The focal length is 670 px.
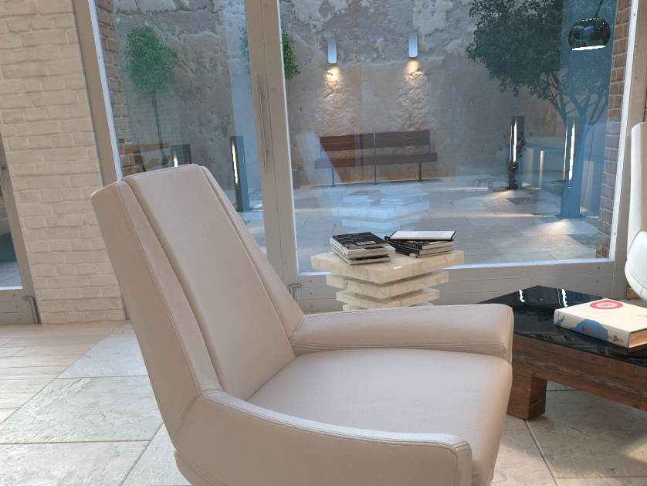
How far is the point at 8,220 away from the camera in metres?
4.10

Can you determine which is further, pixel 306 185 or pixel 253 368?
pixel 306 185

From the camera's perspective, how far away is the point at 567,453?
84.9 inches

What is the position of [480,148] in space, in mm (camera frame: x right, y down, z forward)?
(871, -508, 3915)

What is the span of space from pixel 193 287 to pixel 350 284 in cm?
142

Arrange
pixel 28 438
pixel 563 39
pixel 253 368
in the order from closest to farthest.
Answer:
pixel 253 368 < pixel 28 438 < pixel 563 39

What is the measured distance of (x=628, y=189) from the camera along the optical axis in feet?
12.6

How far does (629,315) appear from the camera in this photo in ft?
7.55

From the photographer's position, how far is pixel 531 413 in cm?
241

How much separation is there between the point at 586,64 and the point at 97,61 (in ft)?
8.60

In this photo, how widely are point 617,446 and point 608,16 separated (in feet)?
8.05

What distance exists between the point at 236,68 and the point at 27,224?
60.3 inches

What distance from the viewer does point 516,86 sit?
12.6 ft

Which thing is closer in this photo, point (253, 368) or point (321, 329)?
point (253, 368)

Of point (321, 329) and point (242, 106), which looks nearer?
point (321, 329)

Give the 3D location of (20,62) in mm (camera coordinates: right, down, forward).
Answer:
(-1656, -966, 3907)

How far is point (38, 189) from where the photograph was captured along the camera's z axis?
402 cm

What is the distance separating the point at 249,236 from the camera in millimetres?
2050

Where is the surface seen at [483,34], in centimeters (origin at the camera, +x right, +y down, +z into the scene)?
(84, -107, 382)

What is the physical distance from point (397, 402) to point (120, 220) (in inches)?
31.0

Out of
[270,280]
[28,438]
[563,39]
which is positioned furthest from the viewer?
[563,39]

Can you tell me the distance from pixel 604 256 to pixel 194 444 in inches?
124

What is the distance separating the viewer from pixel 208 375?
160 centimetres
